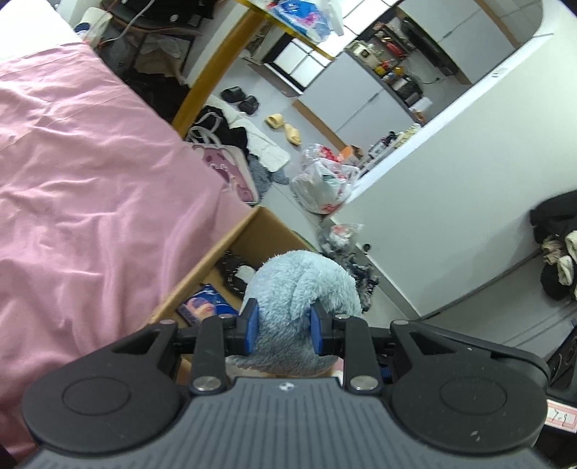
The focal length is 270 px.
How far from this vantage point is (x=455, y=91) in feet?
6.24

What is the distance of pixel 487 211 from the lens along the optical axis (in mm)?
1025

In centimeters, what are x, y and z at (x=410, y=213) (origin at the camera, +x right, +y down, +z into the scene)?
(61.2, -13.3, 120.3)

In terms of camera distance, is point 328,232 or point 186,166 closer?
point 186,166

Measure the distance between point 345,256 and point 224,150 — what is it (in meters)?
0.72

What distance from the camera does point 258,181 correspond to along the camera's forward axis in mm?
1234

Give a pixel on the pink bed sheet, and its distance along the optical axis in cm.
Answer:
[91, 202], 24.9 cm

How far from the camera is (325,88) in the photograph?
202.1 cm

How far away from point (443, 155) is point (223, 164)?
37.23 inches

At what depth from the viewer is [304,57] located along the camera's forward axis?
91.02 inches

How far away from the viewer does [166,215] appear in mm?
308

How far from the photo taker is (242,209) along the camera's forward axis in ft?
1.30

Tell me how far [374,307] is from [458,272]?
1.693ft

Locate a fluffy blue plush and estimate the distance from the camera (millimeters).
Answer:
(302, 285), 139 millimeters

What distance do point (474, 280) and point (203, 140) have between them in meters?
1.55

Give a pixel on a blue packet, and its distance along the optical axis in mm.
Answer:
(203, 306), 251 mm

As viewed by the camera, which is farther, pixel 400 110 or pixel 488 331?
pixel 400 110

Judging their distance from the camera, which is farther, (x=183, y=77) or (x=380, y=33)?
(x=380, y=33)

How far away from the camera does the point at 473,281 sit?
4.028ft

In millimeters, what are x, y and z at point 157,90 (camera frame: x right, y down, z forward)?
(-514, -605, 866)
